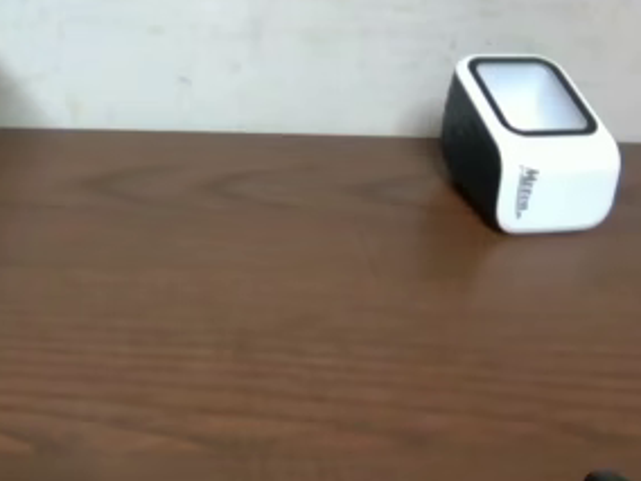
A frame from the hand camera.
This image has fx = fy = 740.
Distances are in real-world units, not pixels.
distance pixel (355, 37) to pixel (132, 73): 18.2 cm
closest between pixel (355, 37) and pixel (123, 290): pixel (123, 290)
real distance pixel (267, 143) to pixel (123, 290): 23.6 cm
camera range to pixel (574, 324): 43.8 cm
